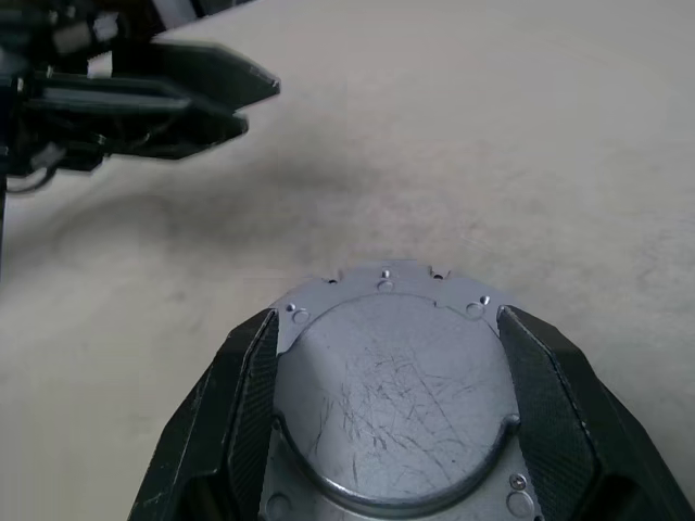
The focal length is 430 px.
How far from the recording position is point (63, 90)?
133 millimetres

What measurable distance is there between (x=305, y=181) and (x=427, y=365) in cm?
16.1

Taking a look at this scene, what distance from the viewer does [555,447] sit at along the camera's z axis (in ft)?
0.24

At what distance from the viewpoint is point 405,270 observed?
4.77 inches

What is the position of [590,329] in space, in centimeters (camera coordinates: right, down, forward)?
(7.8, 2.1, 13.4)

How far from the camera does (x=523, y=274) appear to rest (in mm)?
156

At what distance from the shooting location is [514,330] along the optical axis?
9.5 cm

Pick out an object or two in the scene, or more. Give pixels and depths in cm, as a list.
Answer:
- lid (390,390): 9.5 cm

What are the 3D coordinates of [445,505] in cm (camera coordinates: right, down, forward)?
(1.9, 4.4, 7.7)

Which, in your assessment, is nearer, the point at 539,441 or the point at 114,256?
the point at 539,441

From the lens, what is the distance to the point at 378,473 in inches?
3.22

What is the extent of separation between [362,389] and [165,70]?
15.0 centimetres

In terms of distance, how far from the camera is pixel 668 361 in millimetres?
121

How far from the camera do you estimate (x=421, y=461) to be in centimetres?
8.2

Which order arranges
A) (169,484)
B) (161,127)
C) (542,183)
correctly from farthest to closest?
1. (542,183)
2. (161,127)
3. (169,484)

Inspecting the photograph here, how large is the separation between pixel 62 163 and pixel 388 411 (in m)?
0.16

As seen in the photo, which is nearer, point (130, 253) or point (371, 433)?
point (371, 433)

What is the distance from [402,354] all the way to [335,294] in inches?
1.04
